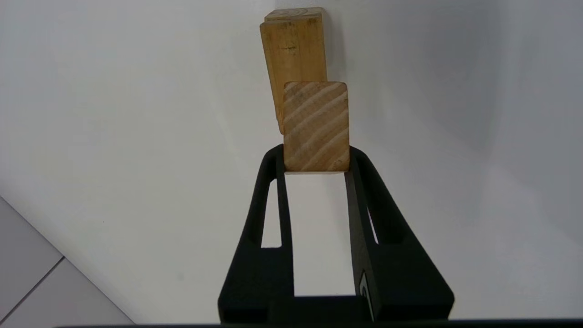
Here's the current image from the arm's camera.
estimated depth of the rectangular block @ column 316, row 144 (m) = 0.107
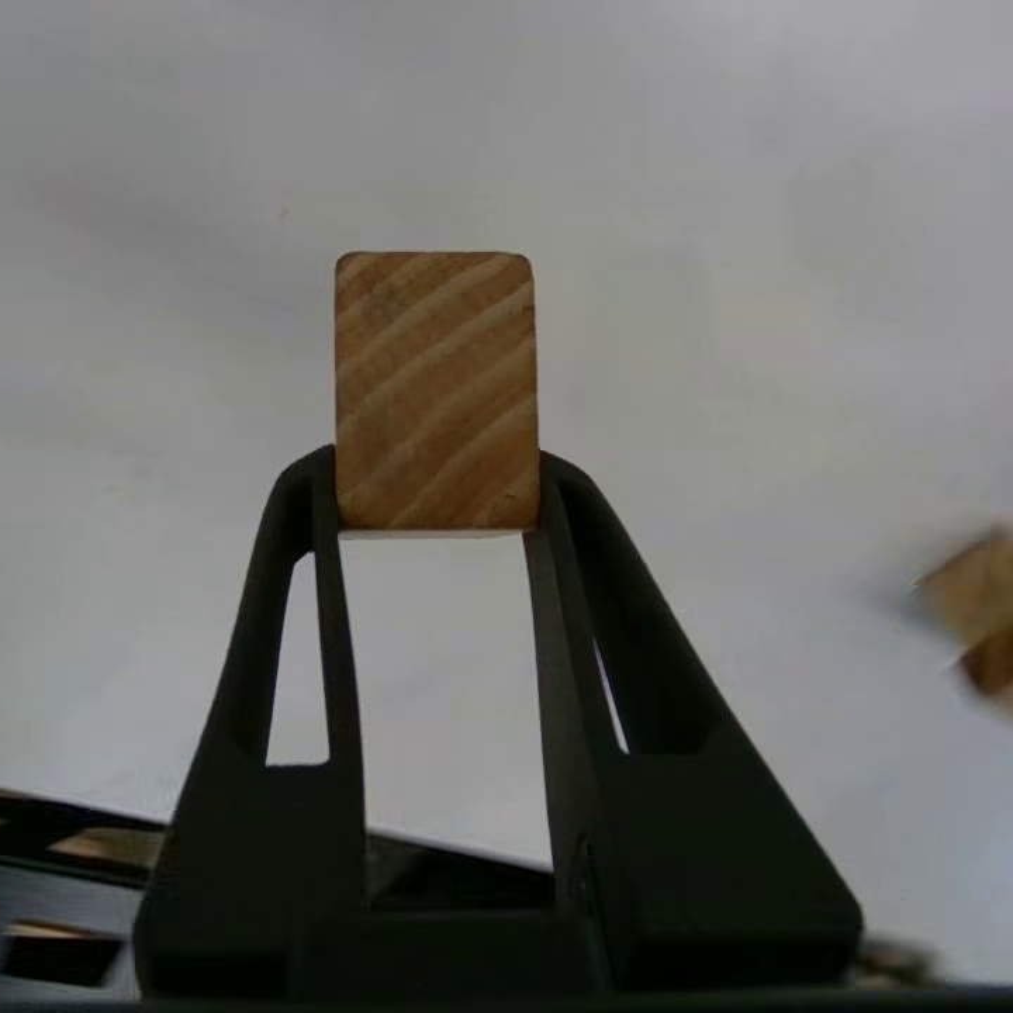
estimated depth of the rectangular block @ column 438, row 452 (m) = 0.105
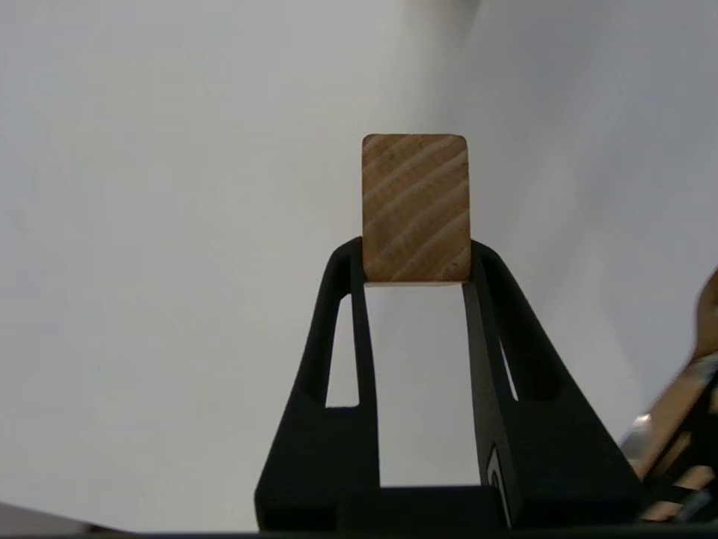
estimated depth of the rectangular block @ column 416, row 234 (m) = 0.108
